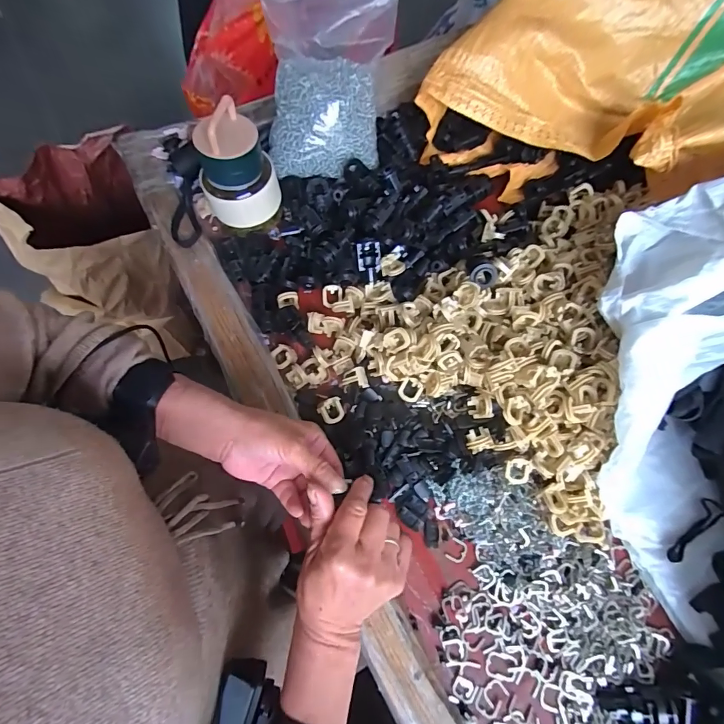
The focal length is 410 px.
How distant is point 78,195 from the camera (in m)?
0.809

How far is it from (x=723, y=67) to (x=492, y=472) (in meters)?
0.504

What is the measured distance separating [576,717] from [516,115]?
588mm

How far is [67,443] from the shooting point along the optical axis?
0.233 m

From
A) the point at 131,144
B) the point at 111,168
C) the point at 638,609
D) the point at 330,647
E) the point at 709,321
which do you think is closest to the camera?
the point at 330,647

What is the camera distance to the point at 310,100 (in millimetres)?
442

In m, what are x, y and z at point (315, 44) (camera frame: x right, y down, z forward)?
(-0.054, -0.372, 0.478)

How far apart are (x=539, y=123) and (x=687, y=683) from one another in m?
0.552

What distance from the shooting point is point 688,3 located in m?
0.424

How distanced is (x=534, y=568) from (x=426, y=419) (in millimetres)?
164

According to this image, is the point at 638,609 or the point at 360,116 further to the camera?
the point at 360,116

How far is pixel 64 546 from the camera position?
7.92 inches

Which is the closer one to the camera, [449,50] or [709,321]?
[709,321]

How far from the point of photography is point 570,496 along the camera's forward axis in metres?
0.378

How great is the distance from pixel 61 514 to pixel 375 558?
0.189 meters

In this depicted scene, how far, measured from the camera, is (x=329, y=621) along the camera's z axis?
289 millimetres

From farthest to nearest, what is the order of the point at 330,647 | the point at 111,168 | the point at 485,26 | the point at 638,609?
the point at 111,168 → the point at 485,26 → the point at 638,609 → the point at 330,647

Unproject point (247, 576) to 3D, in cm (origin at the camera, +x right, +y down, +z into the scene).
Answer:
(-10.4, 19.5, 37.1)

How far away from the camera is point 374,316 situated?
1.508ft

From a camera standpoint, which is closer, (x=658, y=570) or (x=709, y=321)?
(x=709, y=321)

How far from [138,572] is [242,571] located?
0.533ft

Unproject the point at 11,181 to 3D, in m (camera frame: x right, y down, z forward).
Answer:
(-0.571, -0.294, 0.665)

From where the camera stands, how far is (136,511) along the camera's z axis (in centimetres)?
24.5
